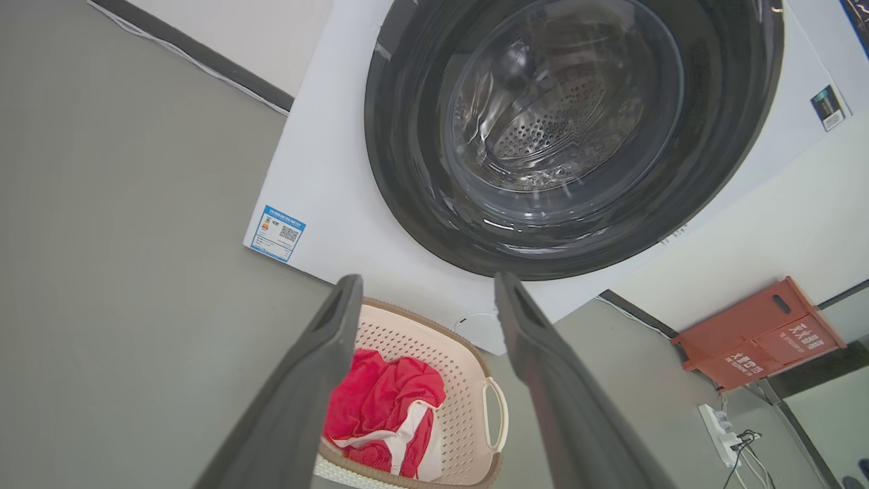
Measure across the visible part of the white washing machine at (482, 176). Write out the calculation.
Real span ≈ 76.7 cm
Edges: (267, 176), (771, 176)
Span in pixels = 771 - 267 = 504 px
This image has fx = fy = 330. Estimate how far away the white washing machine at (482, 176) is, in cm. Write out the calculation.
Depth = focal length × real span / span in pixels = 330 × 76.7 / 504 = 50.2 cm
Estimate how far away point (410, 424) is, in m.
0.50
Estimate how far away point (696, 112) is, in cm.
41.5
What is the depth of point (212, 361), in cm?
49.8
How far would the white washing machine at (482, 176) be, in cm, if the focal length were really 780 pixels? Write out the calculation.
Depth = focal length × real span / span in pixels = 780 × 76.7 / 504 = 118.7 cm
